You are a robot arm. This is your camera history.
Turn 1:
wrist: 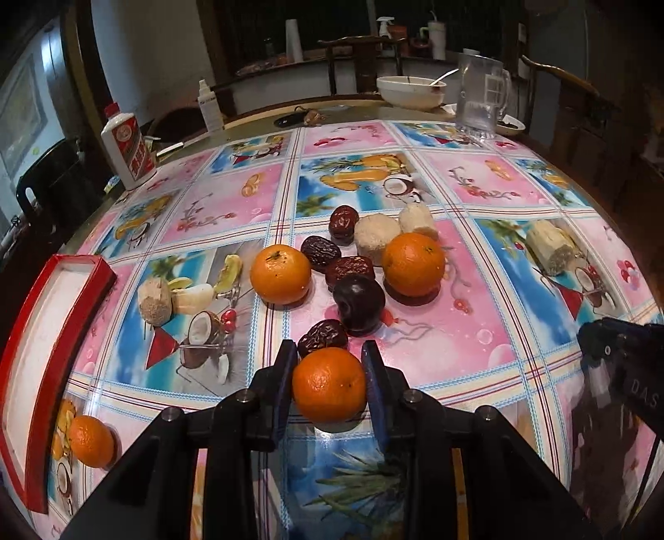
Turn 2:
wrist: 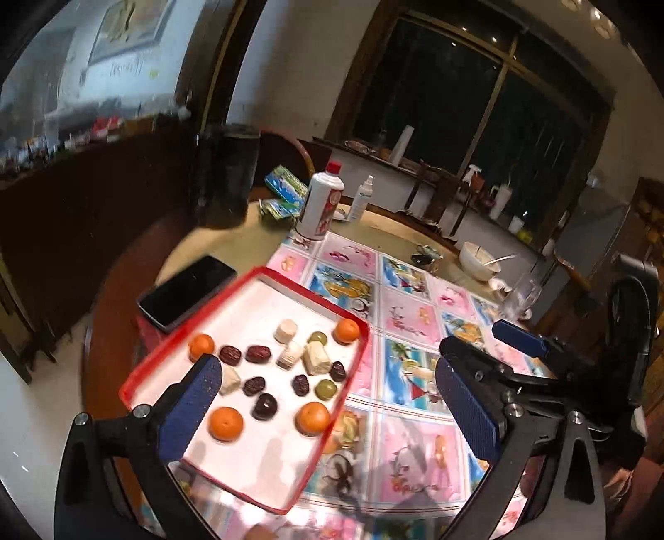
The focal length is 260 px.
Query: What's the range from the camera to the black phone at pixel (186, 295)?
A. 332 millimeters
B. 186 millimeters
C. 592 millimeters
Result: A.
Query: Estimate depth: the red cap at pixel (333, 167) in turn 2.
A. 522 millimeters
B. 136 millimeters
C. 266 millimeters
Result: A.
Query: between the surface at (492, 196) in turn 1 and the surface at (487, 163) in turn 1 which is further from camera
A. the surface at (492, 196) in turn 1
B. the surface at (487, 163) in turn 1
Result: B.
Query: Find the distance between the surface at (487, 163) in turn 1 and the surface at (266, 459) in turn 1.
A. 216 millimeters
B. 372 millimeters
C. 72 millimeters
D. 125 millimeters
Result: B.
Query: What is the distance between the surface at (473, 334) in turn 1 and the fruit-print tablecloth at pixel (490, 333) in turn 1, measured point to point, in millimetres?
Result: 11 millimeters
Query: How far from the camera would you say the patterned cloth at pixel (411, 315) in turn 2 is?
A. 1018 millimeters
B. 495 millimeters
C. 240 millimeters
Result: B.
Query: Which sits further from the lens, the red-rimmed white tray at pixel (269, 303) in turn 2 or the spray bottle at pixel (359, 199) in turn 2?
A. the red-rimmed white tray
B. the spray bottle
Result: B.
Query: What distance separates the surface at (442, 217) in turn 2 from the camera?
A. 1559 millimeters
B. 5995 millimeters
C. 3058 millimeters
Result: A.
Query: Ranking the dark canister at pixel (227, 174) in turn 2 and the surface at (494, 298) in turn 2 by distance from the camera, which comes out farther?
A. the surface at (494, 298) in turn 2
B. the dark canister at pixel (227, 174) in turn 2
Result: A.
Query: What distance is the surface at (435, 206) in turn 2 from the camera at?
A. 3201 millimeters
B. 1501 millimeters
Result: B.
